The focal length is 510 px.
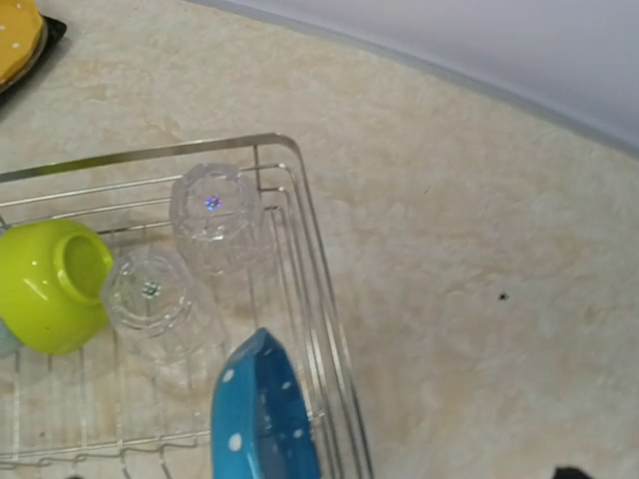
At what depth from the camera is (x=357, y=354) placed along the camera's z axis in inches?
17.29

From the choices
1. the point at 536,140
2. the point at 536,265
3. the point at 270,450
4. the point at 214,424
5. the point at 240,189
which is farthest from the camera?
the point at 536,140

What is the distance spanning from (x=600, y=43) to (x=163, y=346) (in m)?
0.54

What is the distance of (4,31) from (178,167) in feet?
1.03

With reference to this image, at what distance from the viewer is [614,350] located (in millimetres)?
451

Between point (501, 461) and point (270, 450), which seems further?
point (501, 461)

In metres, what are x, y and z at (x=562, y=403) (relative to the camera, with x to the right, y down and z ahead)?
(0.226, 0.149, 0.425)

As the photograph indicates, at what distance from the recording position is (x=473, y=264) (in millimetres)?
485

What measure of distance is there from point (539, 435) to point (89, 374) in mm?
399

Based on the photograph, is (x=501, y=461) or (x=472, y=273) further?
(x=472, y=273)

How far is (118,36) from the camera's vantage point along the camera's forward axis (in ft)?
1.99

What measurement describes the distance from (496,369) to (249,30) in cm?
49.3

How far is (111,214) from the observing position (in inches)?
19.22

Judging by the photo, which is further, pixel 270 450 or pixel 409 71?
pixel 409 71

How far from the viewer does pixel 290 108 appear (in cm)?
56.2

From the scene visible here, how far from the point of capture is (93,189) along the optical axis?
49.9 centimetres

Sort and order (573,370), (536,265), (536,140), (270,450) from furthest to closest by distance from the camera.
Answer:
(536,140)
(536,265)
(573,370)
(270,450)

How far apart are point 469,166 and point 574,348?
22.0cm

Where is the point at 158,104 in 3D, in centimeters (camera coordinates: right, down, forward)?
(-17.8, -15.4, 55.6)

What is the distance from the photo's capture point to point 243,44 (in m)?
0.61

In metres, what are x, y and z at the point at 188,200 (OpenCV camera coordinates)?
(-0.094, -0.029, 0.370)

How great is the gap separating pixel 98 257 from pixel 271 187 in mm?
191

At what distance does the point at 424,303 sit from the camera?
464 millimetres
